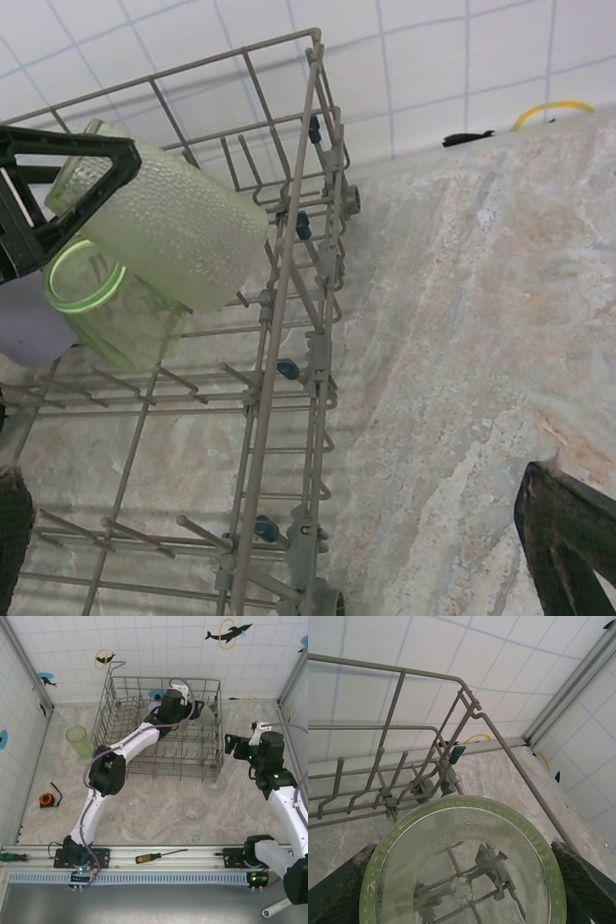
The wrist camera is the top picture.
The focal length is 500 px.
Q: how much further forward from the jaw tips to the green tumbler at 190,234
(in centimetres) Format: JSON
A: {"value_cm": 20.2}
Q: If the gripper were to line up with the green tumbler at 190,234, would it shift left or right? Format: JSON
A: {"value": "left"}
